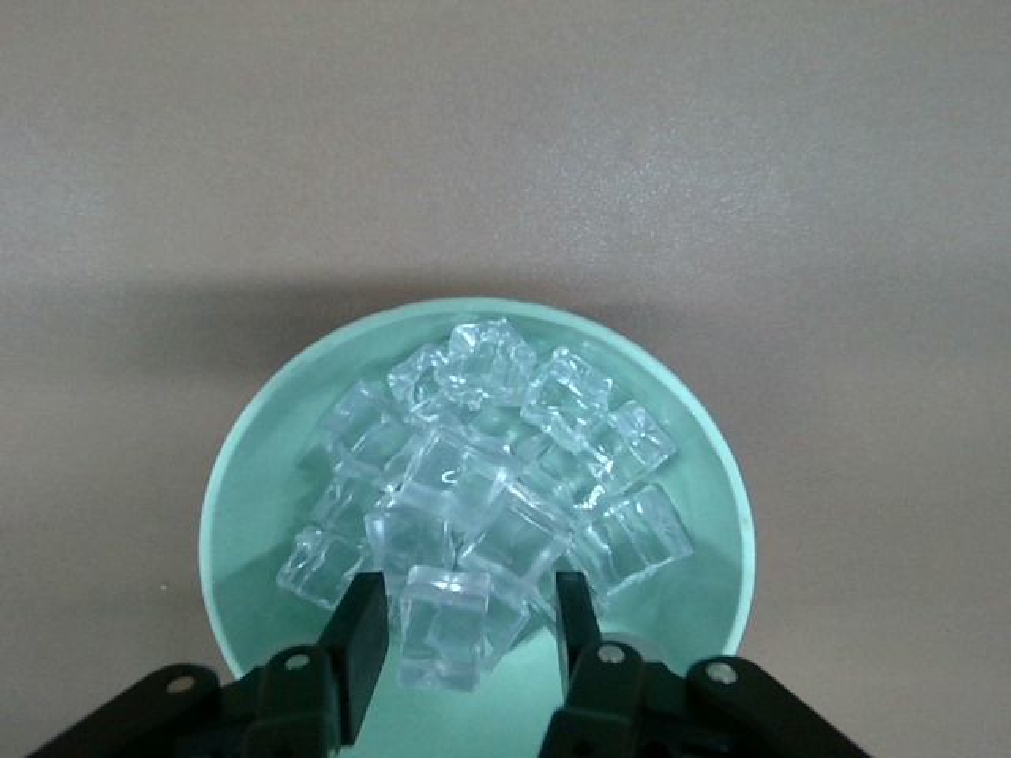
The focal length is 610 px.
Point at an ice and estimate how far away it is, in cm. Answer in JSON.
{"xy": [444, 604], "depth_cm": 15.4}
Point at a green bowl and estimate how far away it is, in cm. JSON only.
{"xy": [269, 477], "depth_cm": 15.7}
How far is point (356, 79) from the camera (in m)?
0.175
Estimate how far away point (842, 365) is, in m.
0.189
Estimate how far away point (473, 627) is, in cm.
15.5
